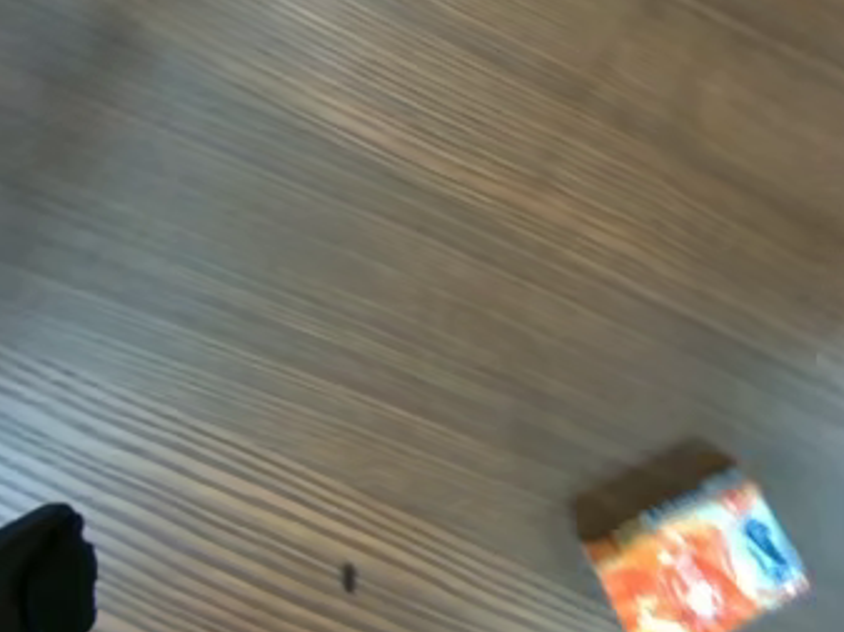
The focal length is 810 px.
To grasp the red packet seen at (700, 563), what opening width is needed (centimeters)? I'd say 7.0 centimeters.
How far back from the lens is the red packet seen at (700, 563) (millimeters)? 306 millimeters from the camera.
